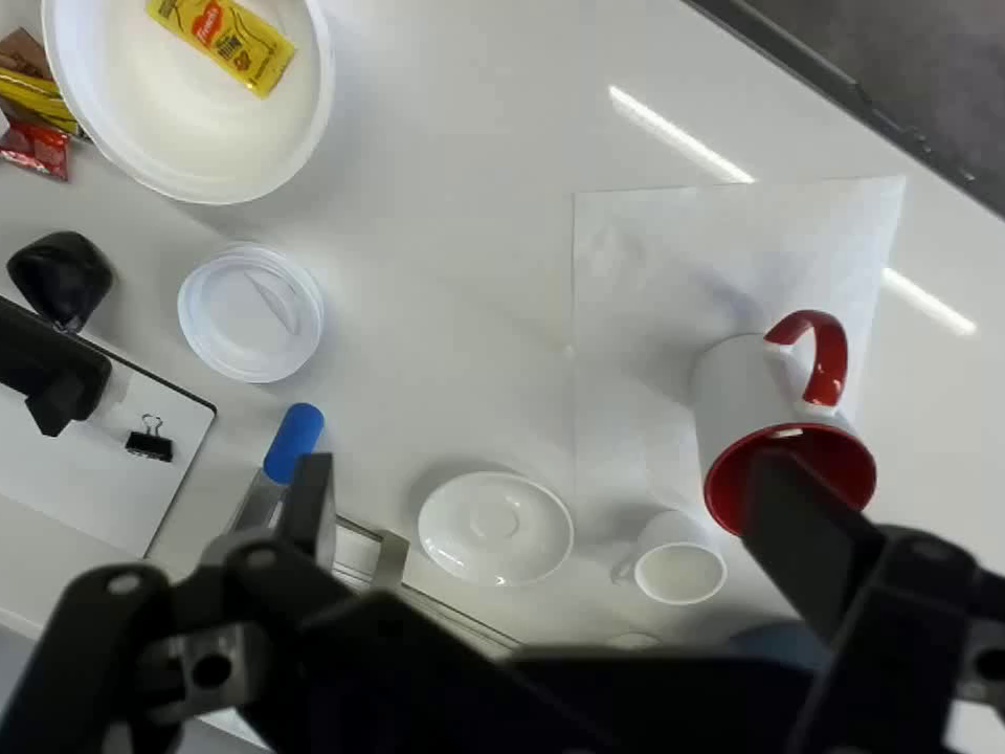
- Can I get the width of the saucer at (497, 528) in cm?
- 12 cm
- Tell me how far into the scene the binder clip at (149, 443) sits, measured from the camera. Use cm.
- 62 cm
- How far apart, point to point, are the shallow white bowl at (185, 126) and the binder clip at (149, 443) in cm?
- 27 cm
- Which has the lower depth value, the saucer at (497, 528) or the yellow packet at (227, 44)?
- the yellow packet
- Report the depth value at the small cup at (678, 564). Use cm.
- 58 cm
